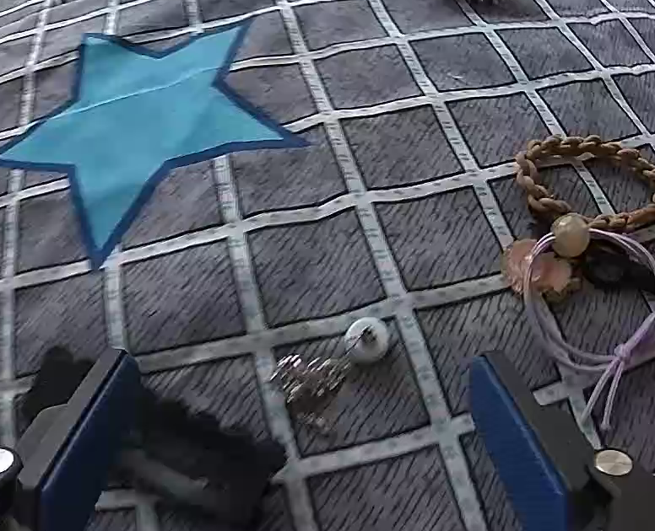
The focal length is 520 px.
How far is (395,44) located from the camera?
21.1cm

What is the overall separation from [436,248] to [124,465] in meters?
0.115

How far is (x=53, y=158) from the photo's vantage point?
187mm

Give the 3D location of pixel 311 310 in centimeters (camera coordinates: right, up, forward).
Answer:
(-0.5, -1.4, 15.5)

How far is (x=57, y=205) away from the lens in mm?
176

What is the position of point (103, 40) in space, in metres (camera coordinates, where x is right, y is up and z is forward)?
(-0.109, 0.108, 0.220)

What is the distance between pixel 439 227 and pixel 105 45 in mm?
178

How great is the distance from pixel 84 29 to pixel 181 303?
0.557ft

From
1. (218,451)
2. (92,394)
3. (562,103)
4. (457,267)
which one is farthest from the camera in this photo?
(562,103)

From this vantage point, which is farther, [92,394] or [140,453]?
[140,453]

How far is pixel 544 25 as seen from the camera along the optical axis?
218mm

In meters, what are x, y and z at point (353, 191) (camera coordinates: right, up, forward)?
(0.009, 0.025, 0.175)

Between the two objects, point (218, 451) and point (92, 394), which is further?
point (218, 451)

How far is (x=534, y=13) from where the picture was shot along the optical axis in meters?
0.223

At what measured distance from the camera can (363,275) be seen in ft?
0.526

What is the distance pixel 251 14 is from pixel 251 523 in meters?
0.214

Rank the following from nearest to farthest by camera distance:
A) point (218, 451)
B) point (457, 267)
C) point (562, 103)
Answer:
point (218, 451) < point (457, 267) < point (562, 103)

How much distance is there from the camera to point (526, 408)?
88mm

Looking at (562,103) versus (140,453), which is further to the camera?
(562,103)

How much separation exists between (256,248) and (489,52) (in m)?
0.136

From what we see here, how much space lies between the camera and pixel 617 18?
0.223 meters

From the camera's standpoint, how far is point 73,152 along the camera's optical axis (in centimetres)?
18.8

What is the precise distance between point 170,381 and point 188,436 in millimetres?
19
